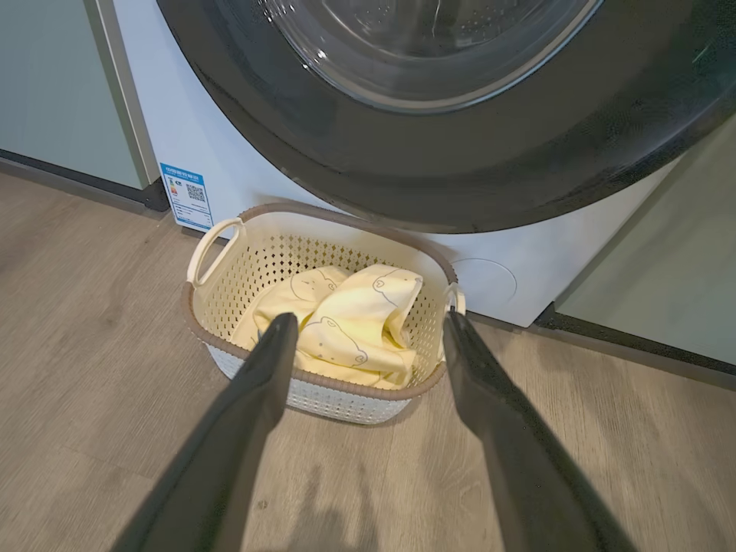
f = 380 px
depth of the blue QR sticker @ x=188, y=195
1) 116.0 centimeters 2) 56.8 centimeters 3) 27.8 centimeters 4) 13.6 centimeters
2)
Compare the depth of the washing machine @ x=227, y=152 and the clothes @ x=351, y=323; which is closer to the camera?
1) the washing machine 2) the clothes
2)
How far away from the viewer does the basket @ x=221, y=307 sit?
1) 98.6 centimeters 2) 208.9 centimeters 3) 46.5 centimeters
3)
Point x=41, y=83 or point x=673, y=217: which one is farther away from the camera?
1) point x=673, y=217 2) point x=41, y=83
2)
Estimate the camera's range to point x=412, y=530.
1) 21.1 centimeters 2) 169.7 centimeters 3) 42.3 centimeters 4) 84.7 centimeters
3)
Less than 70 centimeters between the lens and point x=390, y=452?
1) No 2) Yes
2)
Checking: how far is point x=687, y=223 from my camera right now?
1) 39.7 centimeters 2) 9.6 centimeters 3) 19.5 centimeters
1)
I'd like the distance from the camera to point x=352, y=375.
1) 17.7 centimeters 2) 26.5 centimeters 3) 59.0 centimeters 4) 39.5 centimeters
4)
